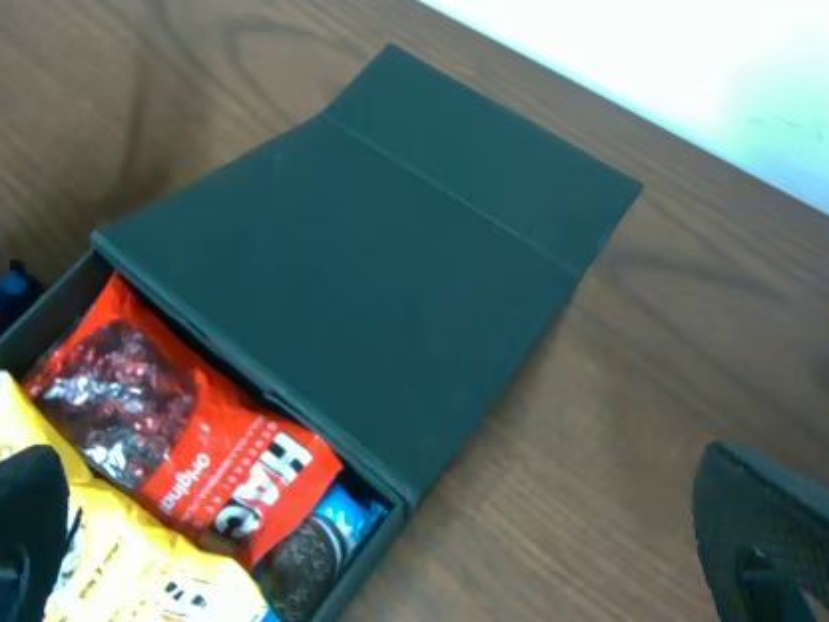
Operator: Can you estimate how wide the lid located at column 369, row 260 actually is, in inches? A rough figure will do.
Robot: 8
